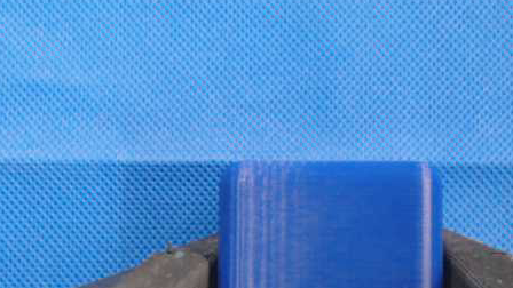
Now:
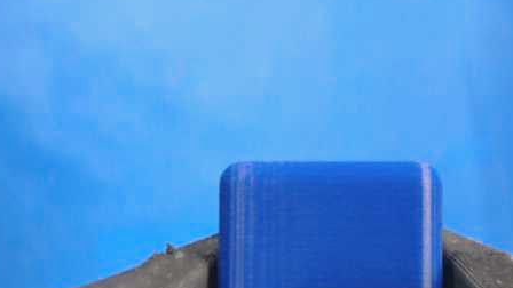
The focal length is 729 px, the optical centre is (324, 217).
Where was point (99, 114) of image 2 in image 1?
out of view
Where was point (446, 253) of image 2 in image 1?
on the gripper
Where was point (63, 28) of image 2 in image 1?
out of view
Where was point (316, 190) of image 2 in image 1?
moved
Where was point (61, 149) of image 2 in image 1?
out of view
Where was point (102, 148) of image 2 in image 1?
out of view
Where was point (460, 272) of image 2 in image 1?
on the gripper
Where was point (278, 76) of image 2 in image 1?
out of view
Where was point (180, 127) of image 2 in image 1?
out of view
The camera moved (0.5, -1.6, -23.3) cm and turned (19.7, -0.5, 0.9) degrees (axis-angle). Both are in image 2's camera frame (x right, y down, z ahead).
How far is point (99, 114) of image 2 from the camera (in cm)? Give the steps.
Same point in image 1: out of view, so can't triangulate
Estimated depth ≈ 44.7 cm
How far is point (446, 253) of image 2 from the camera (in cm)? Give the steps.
Same point in image 1: it moves with the camera, so can't triangulate
Estimated depth ≈ 14.6 cm
